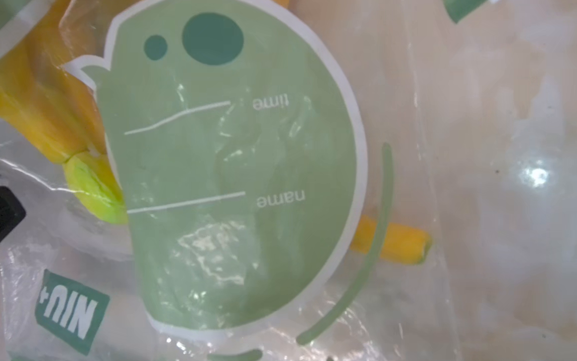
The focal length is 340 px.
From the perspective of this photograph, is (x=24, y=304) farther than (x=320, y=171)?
Yes

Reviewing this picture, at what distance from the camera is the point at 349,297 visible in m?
0.132

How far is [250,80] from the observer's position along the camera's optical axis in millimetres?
105

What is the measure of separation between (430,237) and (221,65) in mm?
88

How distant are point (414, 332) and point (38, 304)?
247 mm

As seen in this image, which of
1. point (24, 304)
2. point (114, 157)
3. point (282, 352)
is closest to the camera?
point (114, 157)

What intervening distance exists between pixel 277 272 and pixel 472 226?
0.224 feet

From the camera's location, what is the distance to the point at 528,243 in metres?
0.099

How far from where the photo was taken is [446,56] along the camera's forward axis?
4.61 inches

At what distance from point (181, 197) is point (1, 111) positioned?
0.086 m

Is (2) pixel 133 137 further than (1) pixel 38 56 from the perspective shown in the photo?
No

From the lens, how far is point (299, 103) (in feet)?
0.338

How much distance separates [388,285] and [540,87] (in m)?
0.083

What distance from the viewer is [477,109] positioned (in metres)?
0.110

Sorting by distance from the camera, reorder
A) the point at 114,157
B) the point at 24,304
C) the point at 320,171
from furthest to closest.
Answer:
1. the point at 24,304
2. the point at 114,157
3. the point at 320,171

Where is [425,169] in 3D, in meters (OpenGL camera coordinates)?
(0.051, 0.004, -0.119)

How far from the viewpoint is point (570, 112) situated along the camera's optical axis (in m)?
0.095

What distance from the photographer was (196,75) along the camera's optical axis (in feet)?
0.362

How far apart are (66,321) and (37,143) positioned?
13.0 centimetres

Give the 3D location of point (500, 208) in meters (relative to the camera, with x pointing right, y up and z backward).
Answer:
(0.072, -0.009, -0.104)

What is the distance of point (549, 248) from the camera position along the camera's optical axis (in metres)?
0.096

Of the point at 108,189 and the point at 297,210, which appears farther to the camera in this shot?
the point at 108,189

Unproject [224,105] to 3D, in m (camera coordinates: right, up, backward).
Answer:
(-0.018, 0.021, -0.107)
